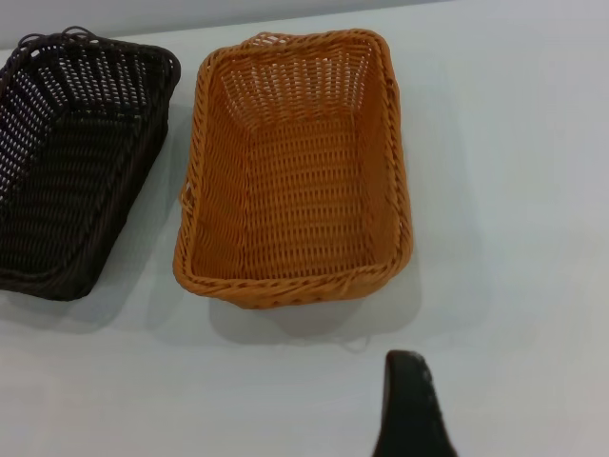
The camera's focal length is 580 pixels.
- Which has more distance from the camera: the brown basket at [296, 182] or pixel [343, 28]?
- Pixel [343, 28] is further away.
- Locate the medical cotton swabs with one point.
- I'd need a view that shows the medical cotton swabs, and this one doesn't.
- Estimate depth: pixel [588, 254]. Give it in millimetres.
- 505 millimetres, roughly.
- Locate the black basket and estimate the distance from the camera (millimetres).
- [77, 162], 652 millimetres
